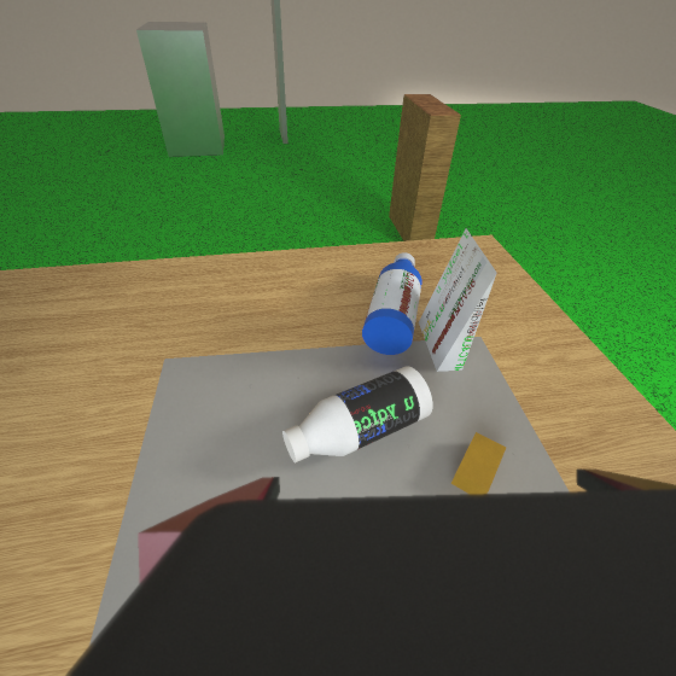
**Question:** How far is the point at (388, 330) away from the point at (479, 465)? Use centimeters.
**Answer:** 17.2

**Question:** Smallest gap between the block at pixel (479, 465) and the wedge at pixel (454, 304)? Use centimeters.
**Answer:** 9.6

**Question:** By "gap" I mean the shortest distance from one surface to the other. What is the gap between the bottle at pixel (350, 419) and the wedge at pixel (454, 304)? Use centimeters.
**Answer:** 5.9

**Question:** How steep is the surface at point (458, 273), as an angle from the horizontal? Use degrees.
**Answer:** 77

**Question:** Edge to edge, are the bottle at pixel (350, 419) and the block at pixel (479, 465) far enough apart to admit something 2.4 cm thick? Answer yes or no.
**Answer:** yes

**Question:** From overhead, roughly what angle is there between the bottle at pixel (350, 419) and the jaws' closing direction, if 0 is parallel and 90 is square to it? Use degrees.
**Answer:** 27

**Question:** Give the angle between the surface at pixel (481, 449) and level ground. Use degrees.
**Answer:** 0

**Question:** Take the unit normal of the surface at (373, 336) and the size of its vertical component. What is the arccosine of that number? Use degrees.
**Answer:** 90

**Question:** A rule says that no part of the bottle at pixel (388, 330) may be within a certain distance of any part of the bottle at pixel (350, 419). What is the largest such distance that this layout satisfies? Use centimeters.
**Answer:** 5.2

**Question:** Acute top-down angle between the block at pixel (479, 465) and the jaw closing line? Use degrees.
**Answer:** 55

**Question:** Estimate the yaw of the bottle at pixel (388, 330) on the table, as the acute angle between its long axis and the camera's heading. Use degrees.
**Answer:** 13

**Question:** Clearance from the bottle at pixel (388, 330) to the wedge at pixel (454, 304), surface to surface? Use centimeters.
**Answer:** 1.0

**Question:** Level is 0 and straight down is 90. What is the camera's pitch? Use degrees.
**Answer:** 43

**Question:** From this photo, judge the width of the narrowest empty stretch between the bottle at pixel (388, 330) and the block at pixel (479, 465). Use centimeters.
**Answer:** 12.4

